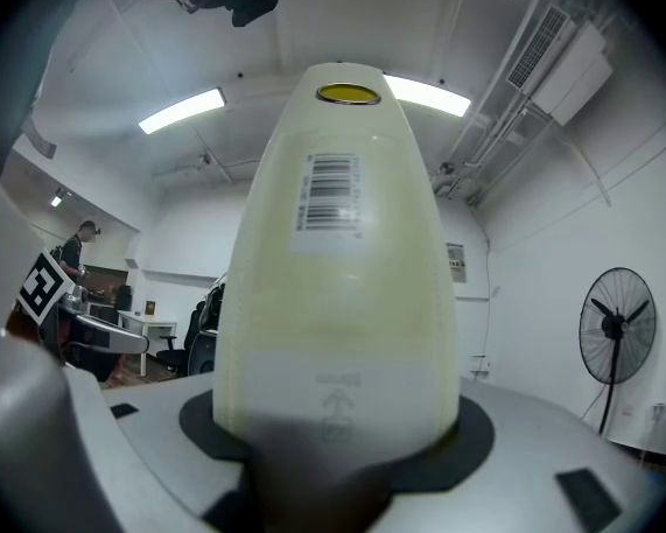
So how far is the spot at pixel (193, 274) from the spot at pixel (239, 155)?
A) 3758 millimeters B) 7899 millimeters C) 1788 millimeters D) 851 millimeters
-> C
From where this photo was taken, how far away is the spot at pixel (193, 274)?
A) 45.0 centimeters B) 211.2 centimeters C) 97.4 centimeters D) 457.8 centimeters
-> B
